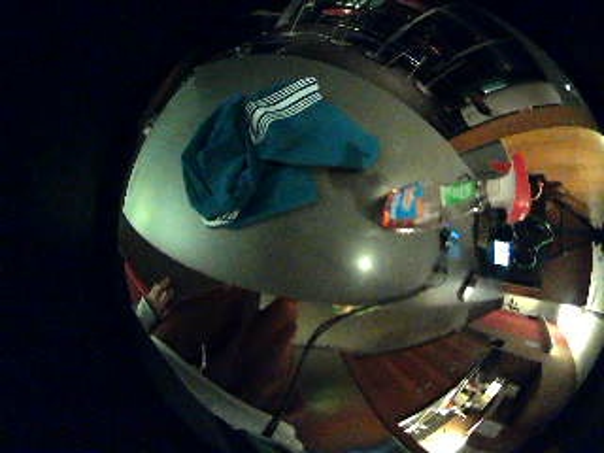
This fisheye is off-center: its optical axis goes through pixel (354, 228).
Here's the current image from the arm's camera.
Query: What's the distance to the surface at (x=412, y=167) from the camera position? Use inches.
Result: About 15.7 inches.
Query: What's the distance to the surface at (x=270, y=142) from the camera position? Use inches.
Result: About 9.2 inches.
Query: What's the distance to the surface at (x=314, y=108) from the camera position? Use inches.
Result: About 11.2 inches.
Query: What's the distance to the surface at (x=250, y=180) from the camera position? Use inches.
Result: About 8.5 inches.
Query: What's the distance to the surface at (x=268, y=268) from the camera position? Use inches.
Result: About 10.4 inches.
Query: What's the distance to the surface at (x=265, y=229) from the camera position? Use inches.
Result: About 10.3 inches.
